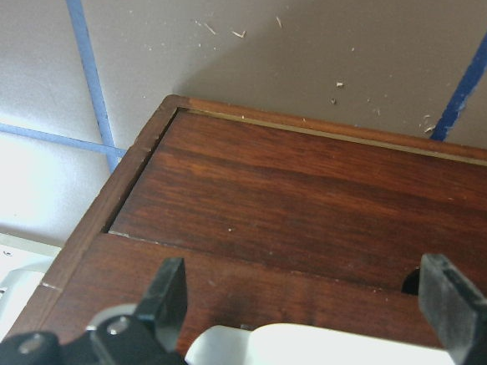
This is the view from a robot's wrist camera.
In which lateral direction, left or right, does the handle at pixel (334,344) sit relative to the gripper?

Going by the photo, right.

